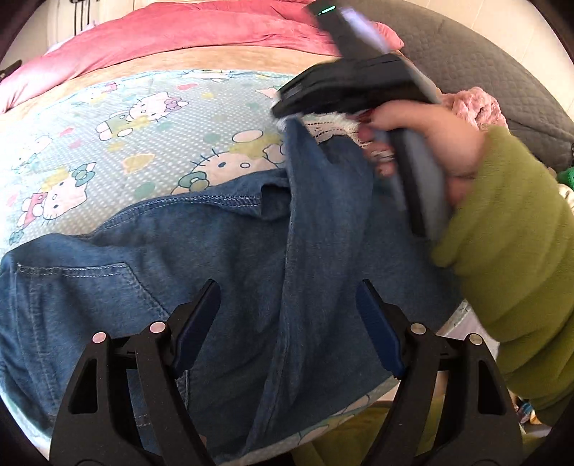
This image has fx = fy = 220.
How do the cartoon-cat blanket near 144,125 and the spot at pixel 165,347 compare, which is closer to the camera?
The spot at pixel 165,347
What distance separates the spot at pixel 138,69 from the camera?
0.311 m
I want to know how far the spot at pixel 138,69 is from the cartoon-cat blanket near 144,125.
0.293 m
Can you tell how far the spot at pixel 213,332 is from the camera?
0.116 m
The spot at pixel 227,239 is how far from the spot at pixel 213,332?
0.064 m
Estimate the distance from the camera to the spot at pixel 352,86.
0.117 m
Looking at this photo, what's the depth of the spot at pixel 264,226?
0.163 m
